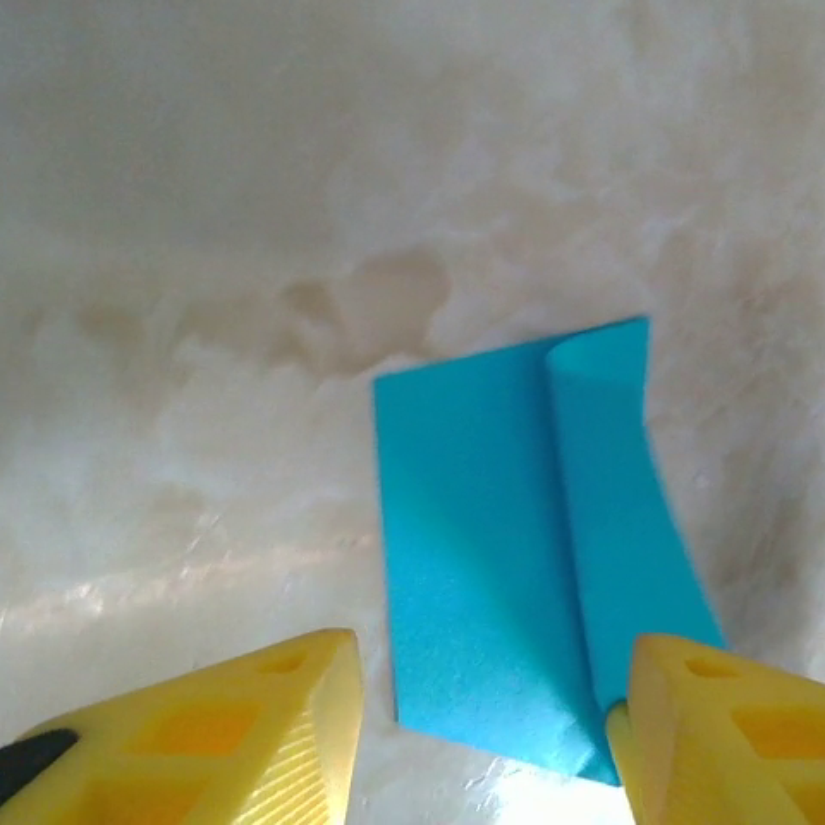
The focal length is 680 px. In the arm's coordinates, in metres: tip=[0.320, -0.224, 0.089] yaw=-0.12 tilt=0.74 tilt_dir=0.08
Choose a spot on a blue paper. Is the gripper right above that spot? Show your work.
Blue paper: at (480, 439)
Spot straight below the gripper: (273, 500)
Gap right in the image ~ 0.056 m
Gap up in the image ~ 0.001 m
Image right, in the arm's axes = (cos(yaw), sin(yaw)) = (cos(-0.12), sin(-0.12)) = (0.993, -0.120)
Image up, in the arm's axes = (-sin(yaw), cos(yaw)) = (0.120, 0.993)
Move = gap right * image right + gap up * image up = 0.056 * (0.993, -0.120) + 0.001 * (0.120, 0.993) = (0.056, -0.006) m
Goal = tip + move = (0.320, -0.224) + (0.056, -0.006) = (0.376, -0.230) m
Length of the move = sqrt(0.056**2 + (-0.006)**2) = 0.056 m
Lined up (within 0.02 m)? 0.056 >= 0.02, so no
